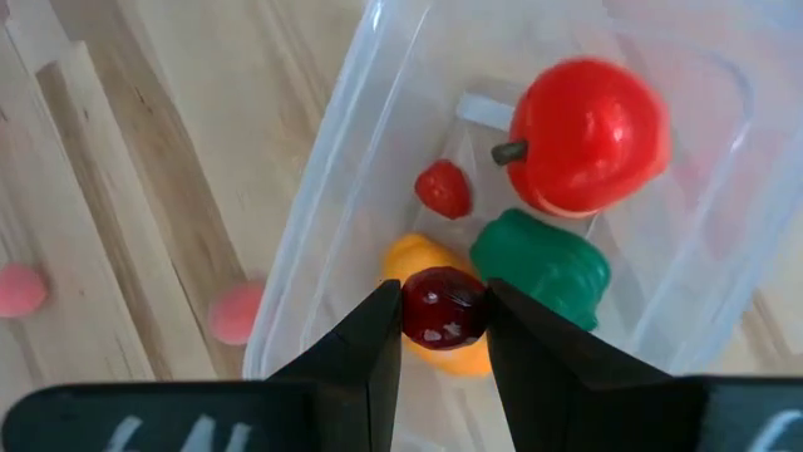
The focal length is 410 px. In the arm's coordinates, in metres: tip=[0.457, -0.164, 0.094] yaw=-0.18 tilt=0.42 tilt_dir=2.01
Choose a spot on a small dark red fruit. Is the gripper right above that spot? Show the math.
Small dark red fruit: at (442, 309)
Spot straight below the gripper: (449, 296)
Error right in the picture ≈ 0.001 m
Error up in the picture ≈ 0.000 m
Picture right, in the arm's axes = (cos(yaw), sin(yaw)) = (cos(-0.18), sin(-0.18)) = (0.984, -0.179)
Picture up, in the arm's axes = (-sin(yaw), cos(yaw)) = (0.179, 0.984)
Move = error right * picture right + error up * picture up = 0.001 * (0.984, -0.179) + 0.000 * (0.179, 0.984) = (0.001, 0.000) m
Goal = tip + move = (0.457, -0.164) + (0.001, 0.000) = (0.458, -0.164) m
Distance to move = sqrt(0.001^2 + 0.000^2) = 0.001 m
Lined up (within 0.02 m)? 0.001 < 0.02, so yes
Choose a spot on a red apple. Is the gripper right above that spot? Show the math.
Red apple: at (587, 136)
Spot straight below the gripper: (449, 296)
Error right in the picture ≈ 0.040 m
Error up in the picture ≈ 0.049 m
Picture right, in the arm's axes = (cos(yaw), sin(yaw)) = (cos(-0.18), sin(-0.18)) = (0.984, -0.179)
Picture up, in the arm's axes = (-sin(yaw), cos(yaw)) = (0.179, 0.984)
Move = error right * picture right + error up * picture up = 0.040 * (0.984, -0.179) + 0.049 * (0.179, 0.984) = (0.048, 0.041) m
Goal = tip + move = (0.457, -0.164) + (0.048, 0.041) = (0.505, -0.123) m
Distance to move = sqrt(0.048^2 + 0.041^2) = 0.063 m
Lined up (within 0.02 m)? 0.063 >= 0.02, so no
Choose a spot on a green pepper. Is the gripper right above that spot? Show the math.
Green pepper: at (541, 261)
Spot straight below the gripper: (449, 296)
Error right in the picture ≈ 0.027 m
Error up in the picture ≈ 0.005 m
Picture right, in the arm's axes = (cos(yaw), sin(yaw)) = (cos(-0.18), sin(-0.18)) = (0.984, -0.179)
Picture up, in the arm's axes = (-sin(yaw), cos(yaw)) = (0.179, 0.984)
Move = error right * picture right + error up * picture up = 0.027 * (0.984, -0.179) + 0.005 * (0.179, 0.984) = (0.027, 0.000) m
Goal = tip + move = (0.457, -0.164) + (0.027, 0.000) = (0.484, -0.164) m
Distance to move = sqrt(0.027^2 + 0.000^2) = 0.027 m
Lined up (within 0.02 m)? 0.027 >= 0.02, so no
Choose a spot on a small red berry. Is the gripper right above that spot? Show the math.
Small red berry: at (442, 188)
Spot straight below the gripper: (449, 296)
Error right in the picture ≈ -0.014 m
Error up in the picture ≈ 0.035 m
Picture right, in the arm's axes = (cos(yaw), sin(yaw)) = (cos(-0.18), sin(-0.18)) = (0.984, -0.179)
Picture up, in the arm's axes = (-sin(yaw), cos(yaw)) = (0.179, 0.984)
Move = error right * picture right + error up * picture up = -0.014 * (0.984, -0.179) + 0.035 * (0.179, 0.984) = (-0.008, 0.037) m
Goal = tip + move = (0.457, -0.164) + (-0.008, 0.037) = (0.449, -0.127) m
Distance to move = sqrt((-0.008)^2 + 0.037^2) = 0.038 m
Lined up (within 0.02 m)? 0.038 >= 0.02, so no
